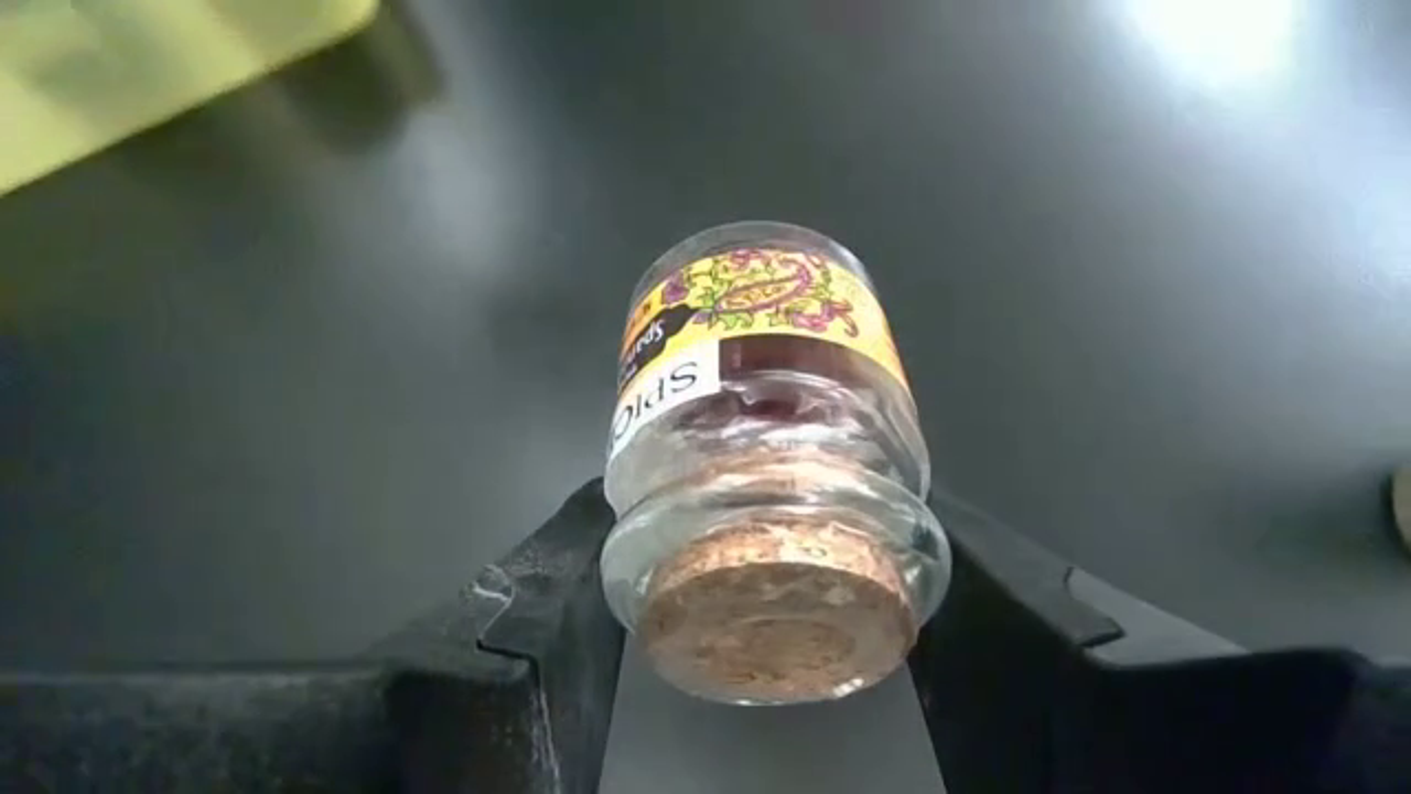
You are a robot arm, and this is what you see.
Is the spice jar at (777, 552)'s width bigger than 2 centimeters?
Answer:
Yes
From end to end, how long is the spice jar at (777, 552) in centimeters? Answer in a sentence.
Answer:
It's about 6.5 centimeters long.
